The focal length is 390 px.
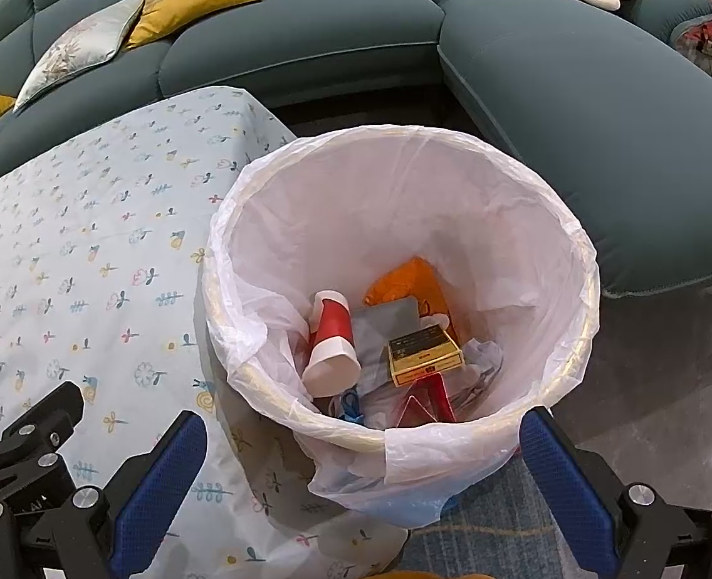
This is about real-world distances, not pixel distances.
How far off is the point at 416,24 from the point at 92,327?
898 millimetres

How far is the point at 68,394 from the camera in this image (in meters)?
0.126

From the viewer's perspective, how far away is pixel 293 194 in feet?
0.994

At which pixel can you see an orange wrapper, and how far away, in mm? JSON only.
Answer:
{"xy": [409, 278], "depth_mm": 398}

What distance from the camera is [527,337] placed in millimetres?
284

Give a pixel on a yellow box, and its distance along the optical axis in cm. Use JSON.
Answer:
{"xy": [423, 354], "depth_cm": 30.4}

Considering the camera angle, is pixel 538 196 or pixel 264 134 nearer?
pixel 538 196

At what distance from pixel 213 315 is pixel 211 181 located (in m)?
0.168

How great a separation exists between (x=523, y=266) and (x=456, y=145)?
112 millimetres

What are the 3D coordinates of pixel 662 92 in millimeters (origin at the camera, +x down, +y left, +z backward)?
(-358, -536, -459)

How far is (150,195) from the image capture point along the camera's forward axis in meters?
0.327

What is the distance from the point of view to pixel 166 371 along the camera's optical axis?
0.221 meters

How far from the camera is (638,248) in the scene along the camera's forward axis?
355 millimetres

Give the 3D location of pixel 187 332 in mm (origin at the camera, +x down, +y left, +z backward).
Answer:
(27, 109, -235)

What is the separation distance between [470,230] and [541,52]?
471mm

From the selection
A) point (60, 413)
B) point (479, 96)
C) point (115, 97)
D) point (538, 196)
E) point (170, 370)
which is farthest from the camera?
point (115, 97)

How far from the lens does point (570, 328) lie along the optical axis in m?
0.198

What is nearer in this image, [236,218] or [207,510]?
[207,510]

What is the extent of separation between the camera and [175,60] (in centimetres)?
75.2

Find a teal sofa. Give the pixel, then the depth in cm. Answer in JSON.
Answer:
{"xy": [581, 93], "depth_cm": 45.9}

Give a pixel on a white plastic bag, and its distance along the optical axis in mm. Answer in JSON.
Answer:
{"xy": [544, 212], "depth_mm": 252}
